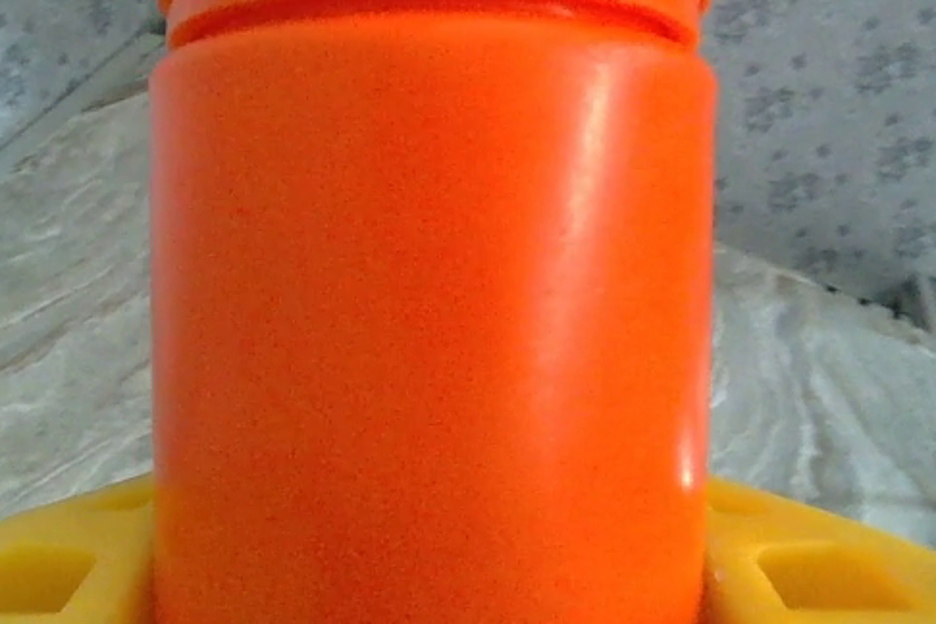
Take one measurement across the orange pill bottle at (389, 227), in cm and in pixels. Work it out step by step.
Actual span ≈ 4.5 cm
Opposite edges: (153, 227), (709, 227)
Span in the image = 709 − 153 = 556 px
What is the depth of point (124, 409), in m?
0.430
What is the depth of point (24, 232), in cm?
50.1
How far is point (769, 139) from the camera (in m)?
0.641
